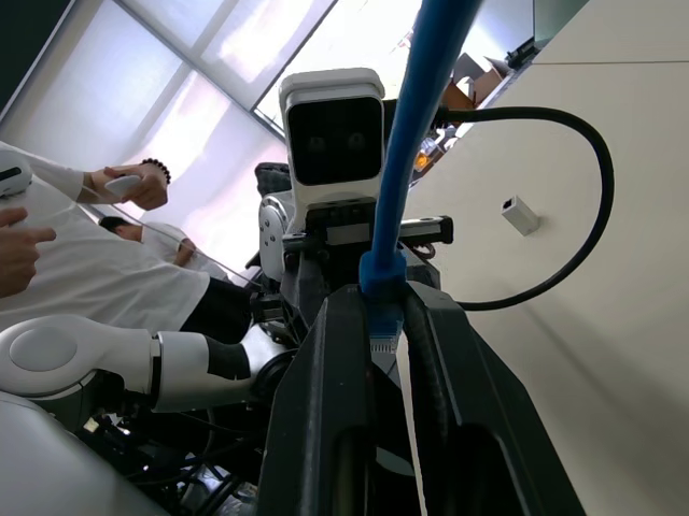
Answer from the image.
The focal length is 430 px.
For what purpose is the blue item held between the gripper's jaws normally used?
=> It is a cable normally used to connect devices to a wired network.
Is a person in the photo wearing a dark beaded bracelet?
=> Yes, on one wrist.
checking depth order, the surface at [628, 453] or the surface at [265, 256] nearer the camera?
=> The surface at [628, 453].
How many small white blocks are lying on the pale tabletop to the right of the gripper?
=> There is one small white block on the tabletop.
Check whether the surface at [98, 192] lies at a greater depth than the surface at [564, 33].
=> Yes.
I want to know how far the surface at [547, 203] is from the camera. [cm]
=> 39.8 cm.
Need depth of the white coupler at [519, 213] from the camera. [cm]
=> 38.6 cm.
